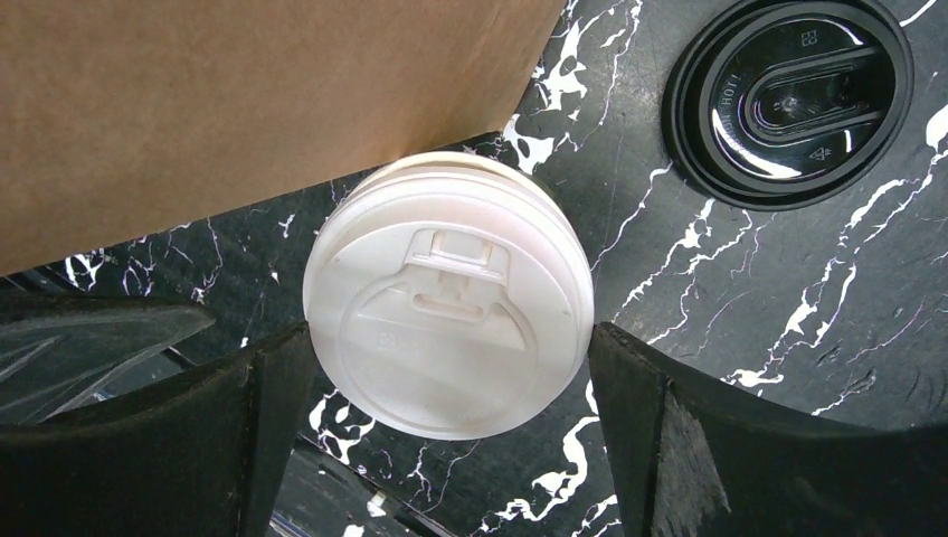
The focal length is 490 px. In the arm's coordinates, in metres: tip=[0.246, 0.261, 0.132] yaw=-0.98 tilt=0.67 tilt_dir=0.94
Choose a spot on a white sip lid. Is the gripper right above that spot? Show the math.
White sip lid: at (447, 297)
Going straight down, the gripper lands at: (449, 330)
Gap right in the picture ≈ 0.006 m
Gap up in the picture ≈ 0.016 m
Picture right, in the arm's axes = (cos(yaw), sin(yaw)) = (cos(-0.98), sin(-0.98)) = (0.557, -0.830)
Picture up, in the arm's axes = (-sin(yaw), cos(yaw)) = (0.830, 0.557)
Move = gap right × picture right + gap up × picture up = 0.006 × (0.557, -0.830) + 0.016 × (0.830, 0.557) = (0.017, 0.004) m
Goal = tip + move = (0.246, 0.261) + (0.017, 0.004) = (0.263, 0.265) m
Distance to move = √(0.017² + 0.004²) = 0.017 m
Lined up (within 0.02 m)? 0.017 < 0.02, so yes
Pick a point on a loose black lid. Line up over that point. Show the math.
Loose black lid: at (788, 101)
Going straight down, the gripper lands at: (449, 330)
Gap right in the picture ≈ 0.113 m
Gap up in the picture ≈ 0.072 m
Picture right, in the arm's axes = (cos(yaw), sin(yaw)) = (cos(-0.98), sin(-0.98)) = (0.557, -0.830)
Picture up, in the arm's axes = (-sin(yaw), cos(yaw)) = (0.830, 0.557)
Move = gap right × picture right + gap up × picture up = 0.113 × (0.557, -0.830) + 0.072 × (0.830, 0.557) = (0.123, -0.054) m
Goal = tip + move = (0.246, 0.261) + (0.123, -0.054) = (0.369, 0.207) m
Distance to move = √(0.123² + (-0.054)²) = 0.134 m
Lined up before moving (within 0.02 m)? 0.134 ≥ 0.02, so no
